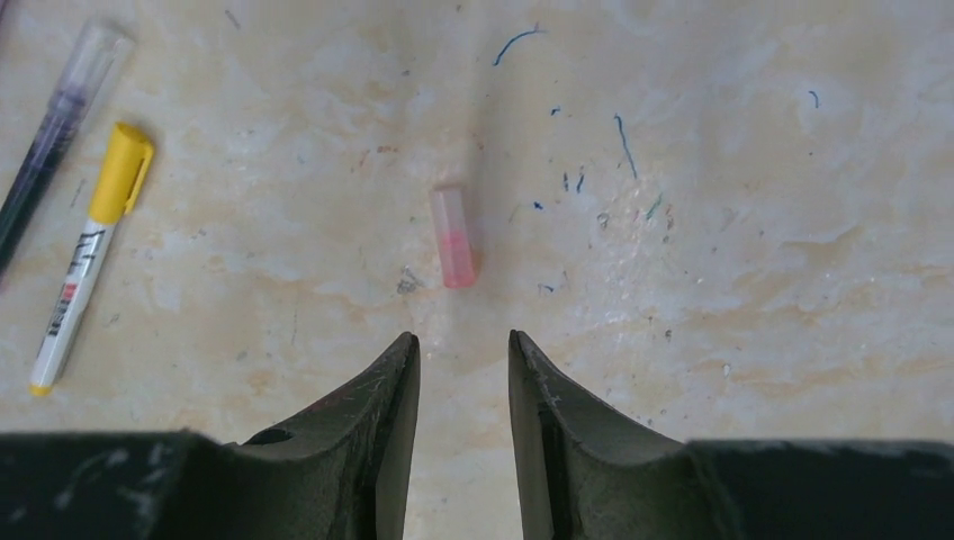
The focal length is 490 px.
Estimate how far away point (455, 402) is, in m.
0.219
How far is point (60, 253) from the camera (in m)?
0.213
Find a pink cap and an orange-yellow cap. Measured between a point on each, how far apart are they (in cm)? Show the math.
Pink cap: at (448, 194), depth: about 18.9 cm
Orange-yellow cap: at (131, 151), depth: about 18.7 cm
Offset in the image plane: about 12.4 cm
Depth offset = 18.9 - 18.7 = 0.2 cm
Total distance = sqrt(offset in the image plane^2 + depth offset^2) = sqrt(12.4^2 + 0.2^2) = 12.4 cm
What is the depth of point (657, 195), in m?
0.185
